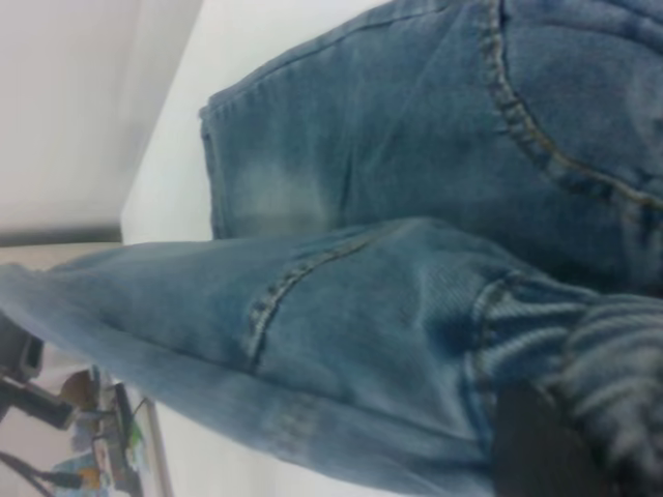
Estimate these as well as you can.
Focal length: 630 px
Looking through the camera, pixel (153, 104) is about 80.9 centimetres away.
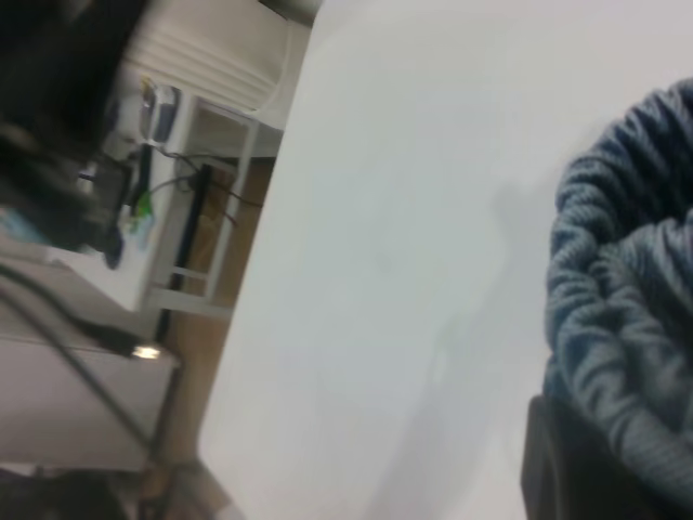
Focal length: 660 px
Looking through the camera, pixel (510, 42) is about 54.5 centimetres away.
